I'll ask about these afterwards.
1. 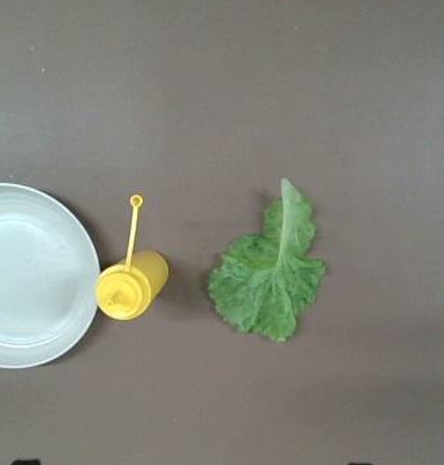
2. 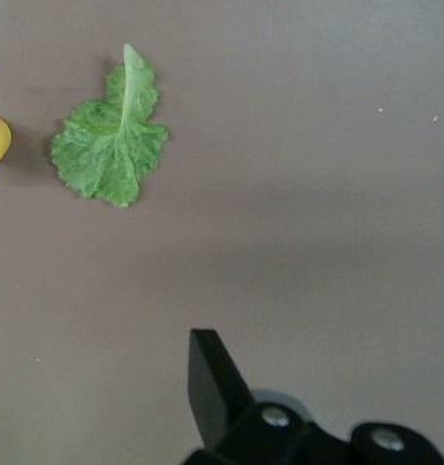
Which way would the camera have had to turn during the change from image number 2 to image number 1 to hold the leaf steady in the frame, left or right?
right
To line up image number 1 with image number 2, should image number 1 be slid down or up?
up
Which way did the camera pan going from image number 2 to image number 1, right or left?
left
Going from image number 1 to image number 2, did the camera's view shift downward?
yes
